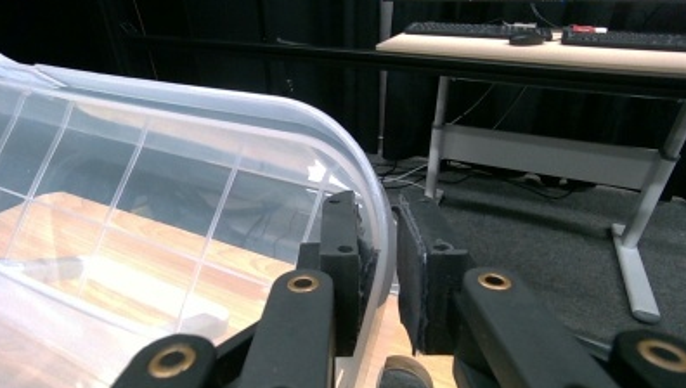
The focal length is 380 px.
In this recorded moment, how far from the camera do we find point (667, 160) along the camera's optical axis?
123.0 centimetres

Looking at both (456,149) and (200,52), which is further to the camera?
(456,149)

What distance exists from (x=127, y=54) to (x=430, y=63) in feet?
3.140

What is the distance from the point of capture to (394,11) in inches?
62.40

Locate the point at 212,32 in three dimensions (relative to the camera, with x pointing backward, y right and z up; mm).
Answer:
(-1388, -481, 597)

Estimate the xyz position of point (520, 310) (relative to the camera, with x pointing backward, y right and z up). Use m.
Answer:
(-0.065, 0.031, -0.020)

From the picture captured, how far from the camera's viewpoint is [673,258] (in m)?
1.391

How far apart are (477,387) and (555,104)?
1.857m

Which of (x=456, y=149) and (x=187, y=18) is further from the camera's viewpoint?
(x=456, y=149)

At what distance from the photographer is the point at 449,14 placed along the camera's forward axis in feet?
4.798

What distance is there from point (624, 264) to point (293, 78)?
55.71 inches

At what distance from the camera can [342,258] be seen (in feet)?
0.259

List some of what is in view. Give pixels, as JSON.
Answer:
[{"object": "raised lid", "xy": [241, 161]}]

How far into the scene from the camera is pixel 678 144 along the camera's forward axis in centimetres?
120.2

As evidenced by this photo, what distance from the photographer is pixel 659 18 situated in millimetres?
1239

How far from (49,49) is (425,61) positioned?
42.90 inches

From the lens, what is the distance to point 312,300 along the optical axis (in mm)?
68

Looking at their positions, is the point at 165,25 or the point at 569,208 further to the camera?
the point at 569,208
